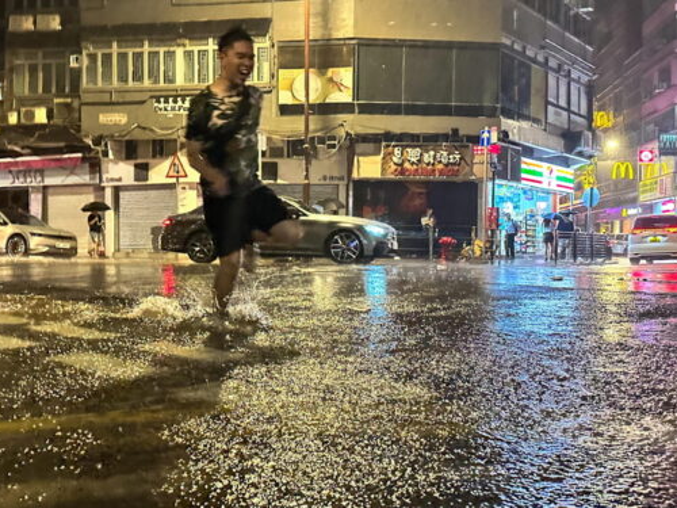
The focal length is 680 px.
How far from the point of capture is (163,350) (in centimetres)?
350

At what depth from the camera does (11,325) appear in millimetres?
4375

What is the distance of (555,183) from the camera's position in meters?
32.4

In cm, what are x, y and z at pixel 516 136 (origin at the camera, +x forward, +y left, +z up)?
(2866, -727, 484)

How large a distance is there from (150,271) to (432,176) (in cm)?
1787

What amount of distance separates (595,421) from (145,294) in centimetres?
492

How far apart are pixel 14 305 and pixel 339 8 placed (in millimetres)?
23755

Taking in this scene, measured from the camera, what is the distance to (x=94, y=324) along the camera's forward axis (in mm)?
4433

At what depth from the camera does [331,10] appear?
2697 cm

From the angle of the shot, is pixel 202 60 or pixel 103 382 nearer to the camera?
pixel 103 382

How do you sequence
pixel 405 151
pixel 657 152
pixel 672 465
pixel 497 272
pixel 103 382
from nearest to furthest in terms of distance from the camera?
1. pixel 672 465
2. pixel 103 382
3. pixel 497 272
4. pixel 405 151
5. pixel 657 152

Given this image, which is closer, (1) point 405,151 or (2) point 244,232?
(2) point 244,232

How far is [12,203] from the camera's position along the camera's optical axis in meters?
31.1

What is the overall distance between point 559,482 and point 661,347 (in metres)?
2.41

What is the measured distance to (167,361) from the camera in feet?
10.6

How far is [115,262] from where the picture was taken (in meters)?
16.2

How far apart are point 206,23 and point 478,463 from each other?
91.7 ft

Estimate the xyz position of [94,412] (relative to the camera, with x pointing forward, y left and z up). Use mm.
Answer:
(2340, 862, -560)

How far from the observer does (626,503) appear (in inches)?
67.4

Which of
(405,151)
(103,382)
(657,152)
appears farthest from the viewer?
(657,152)

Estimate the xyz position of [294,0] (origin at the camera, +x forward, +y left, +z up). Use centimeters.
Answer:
(2724, 178, 1016)

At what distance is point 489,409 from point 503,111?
88.8ft

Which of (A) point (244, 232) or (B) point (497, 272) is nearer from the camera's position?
(A) point (244, 232)
